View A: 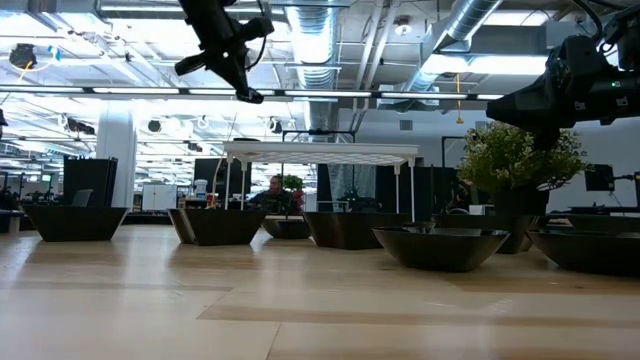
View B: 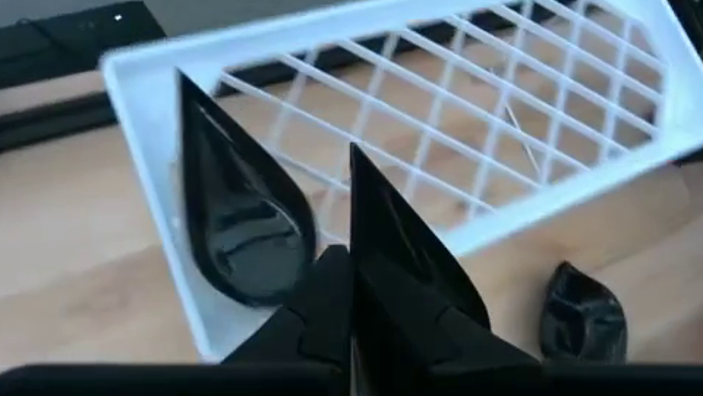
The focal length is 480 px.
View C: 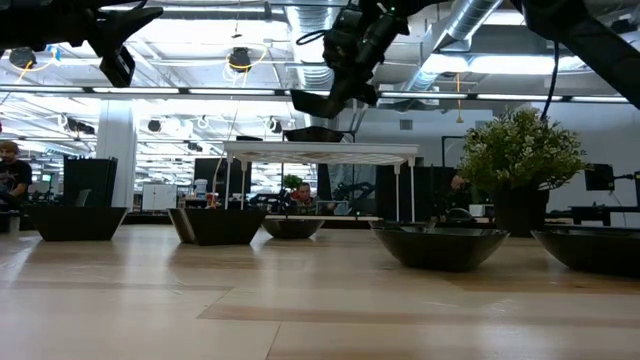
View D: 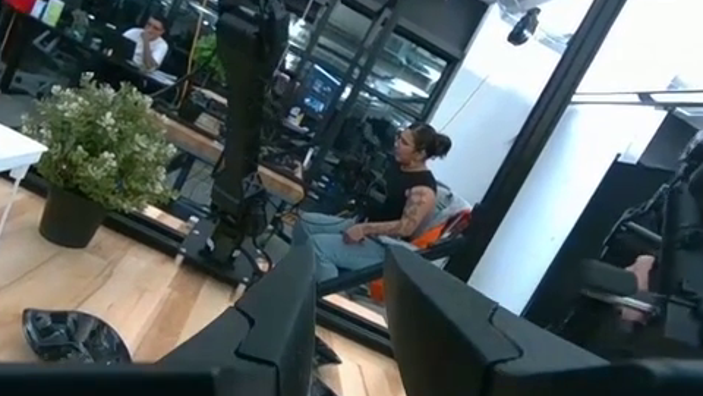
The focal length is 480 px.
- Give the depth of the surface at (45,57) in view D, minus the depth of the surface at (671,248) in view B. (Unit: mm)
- 2960 mm
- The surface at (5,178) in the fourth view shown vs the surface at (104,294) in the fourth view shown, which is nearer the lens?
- The surface at (104,294) in the fourth view shown
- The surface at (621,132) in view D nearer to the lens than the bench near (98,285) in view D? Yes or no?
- No
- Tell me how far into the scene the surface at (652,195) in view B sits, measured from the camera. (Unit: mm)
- 499 mm
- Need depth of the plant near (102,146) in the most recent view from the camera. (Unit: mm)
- 536 mm
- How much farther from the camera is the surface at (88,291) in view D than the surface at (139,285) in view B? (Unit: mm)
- 213 mm
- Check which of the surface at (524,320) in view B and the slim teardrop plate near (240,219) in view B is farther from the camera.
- The surface at (524,320) in view B
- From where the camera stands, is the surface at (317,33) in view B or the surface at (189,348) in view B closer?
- The surface at (317,33) in view B
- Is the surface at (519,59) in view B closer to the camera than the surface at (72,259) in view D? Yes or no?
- Yes
